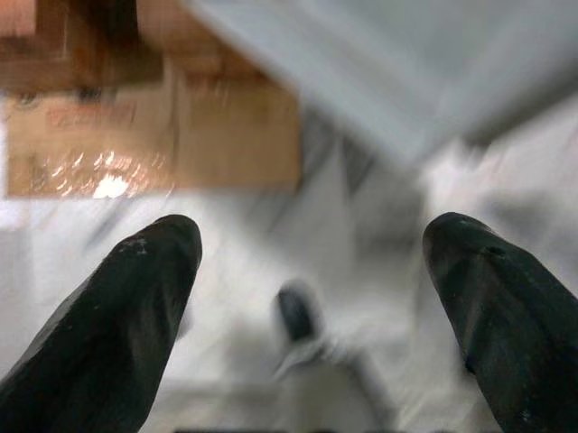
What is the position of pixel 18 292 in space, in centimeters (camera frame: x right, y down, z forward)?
(-52.5, 14.2, 70.7)

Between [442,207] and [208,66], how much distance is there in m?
0.489

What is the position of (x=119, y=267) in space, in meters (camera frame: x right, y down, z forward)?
(-0.031, 0.009, 0.067)

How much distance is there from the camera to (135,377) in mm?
67

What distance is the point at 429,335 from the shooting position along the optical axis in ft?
2.094

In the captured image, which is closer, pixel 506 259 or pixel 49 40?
pixel 506 259

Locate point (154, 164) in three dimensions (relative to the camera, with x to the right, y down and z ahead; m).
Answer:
(-0.256, -0.102, 0.690)

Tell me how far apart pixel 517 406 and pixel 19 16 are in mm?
711

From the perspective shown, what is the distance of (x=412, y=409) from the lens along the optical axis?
0.633 meters

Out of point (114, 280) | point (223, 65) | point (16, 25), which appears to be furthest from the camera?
point (223, 65)

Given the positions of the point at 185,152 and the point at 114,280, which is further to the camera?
the point at 185,152

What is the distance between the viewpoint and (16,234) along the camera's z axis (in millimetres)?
712

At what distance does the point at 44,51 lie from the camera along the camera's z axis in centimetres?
58.8

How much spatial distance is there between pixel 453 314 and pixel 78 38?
0.719m

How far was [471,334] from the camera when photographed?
0.253 ft

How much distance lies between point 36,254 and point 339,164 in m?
0.601

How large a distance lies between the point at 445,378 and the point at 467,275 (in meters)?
0.653

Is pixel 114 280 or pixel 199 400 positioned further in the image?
pixel 199 400

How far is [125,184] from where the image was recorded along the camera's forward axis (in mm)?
693

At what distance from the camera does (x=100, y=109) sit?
0.703 m

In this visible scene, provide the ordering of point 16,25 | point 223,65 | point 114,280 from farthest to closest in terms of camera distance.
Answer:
point 223,65 > point 16,25 > point 114,280

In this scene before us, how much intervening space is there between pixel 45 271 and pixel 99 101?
1.125 feet

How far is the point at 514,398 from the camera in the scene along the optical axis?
0.217 feet
